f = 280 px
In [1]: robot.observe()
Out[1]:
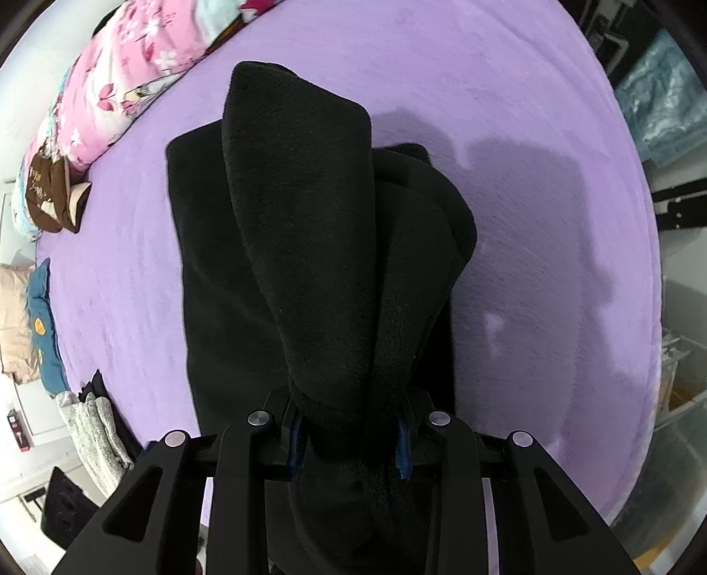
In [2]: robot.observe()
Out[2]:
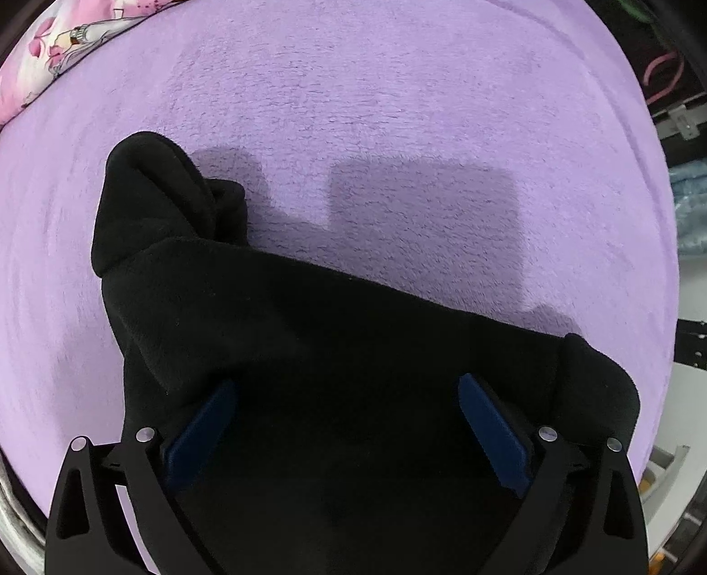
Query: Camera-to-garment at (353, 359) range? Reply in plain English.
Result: Somewhere near 11.5 cm.
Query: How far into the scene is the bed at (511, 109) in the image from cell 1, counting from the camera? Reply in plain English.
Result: I'd estimate 16.7 cm.
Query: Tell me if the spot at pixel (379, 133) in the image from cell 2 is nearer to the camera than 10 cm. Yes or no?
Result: No
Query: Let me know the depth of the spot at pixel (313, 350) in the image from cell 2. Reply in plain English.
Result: Around 11.4 cm.
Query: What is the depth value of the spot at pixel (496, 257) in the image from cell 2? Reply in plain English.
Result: That's 14.0 cm.
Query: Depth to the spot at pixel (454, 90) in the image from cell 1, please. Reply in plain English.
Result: I'd estimate 18.4 cm.
